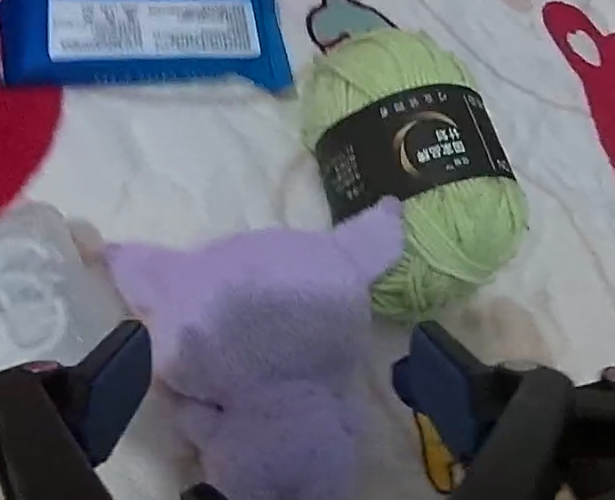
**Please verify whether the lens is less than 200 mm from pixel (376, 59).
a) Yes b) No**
b

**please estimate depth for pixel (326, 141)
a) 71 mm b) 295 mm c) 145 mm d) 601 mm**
b

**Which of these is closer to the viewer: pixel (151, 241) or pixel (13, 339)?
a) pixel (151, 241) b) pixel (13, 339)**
b

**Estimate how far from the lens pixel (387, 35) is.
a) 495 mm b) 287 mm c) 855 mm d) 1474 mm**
b

